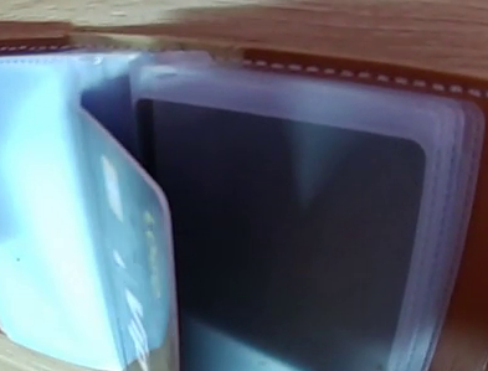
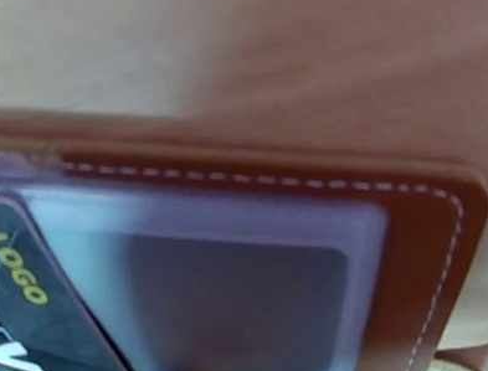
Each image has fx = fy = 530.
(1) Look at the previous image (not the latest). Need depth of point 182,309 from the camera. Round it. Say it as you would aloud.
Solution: twelve centimetres
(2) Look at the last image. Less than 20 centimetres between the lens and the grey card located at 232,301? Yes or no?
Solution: yes
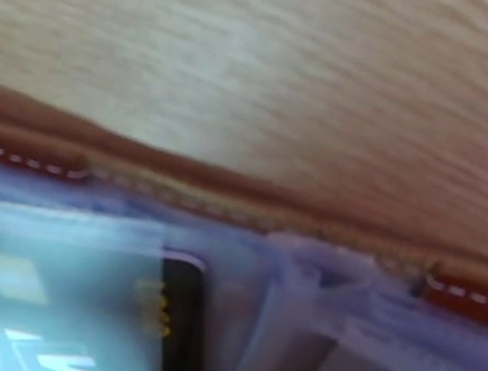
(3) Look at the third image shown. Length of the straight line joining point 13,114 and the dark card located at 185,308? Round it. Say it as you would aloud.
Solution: four centimetres
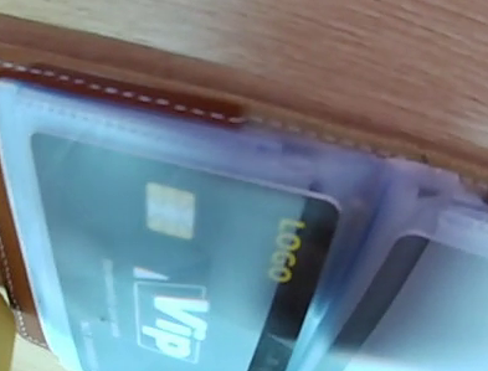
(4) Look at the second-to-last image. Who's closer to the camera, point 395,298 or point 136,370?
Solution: point 395,298
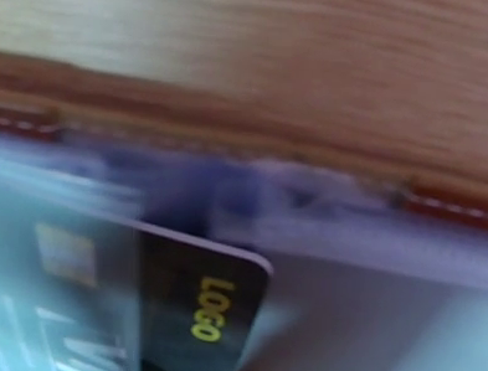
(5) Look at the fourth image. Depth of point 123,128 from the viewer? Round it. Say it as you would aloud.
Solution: eight centimetres
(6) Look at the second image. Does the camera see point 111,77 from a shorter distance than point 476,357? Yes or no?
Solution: yes
